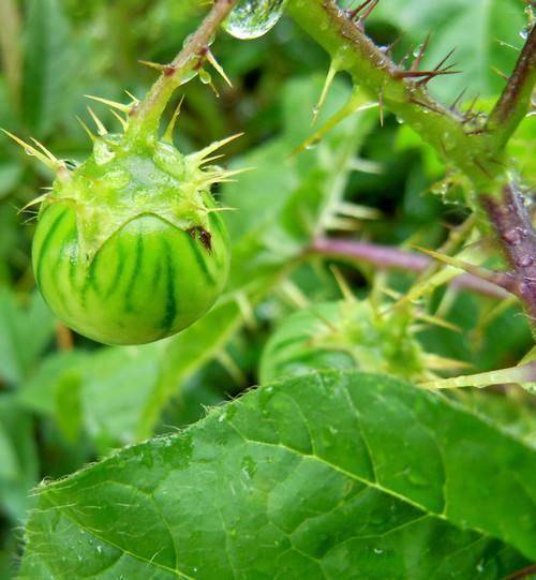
Q: what depth is pixel [108, 331] at
A: Pixel [108, 331] is at a depth of 175 mm.
Q: Give the depth of the spiny calyx at [137, 189] relative to the camera.
A: The camera is separated from the spiny calyx at [137, 189] by 172 mm.
Q: The sharp thorn at [324, 91] is how far from the camera?
A: In camera coordinates, the sharp thorn at [324, 91] has a depth of 171 mm.
Q: Camera-to-pixel [450, 119] range?
A: The camera is separated from pixel [450, 119] by 174 mm.
Q: For the log: distance between the spiny calyx at [137, 189] and the sharp thorn at [324, 91]?
A: Measured in 3D, the distance from the spiny calyx at [137, 189] to the sharp thorn at [324, 91] is 26 mm.
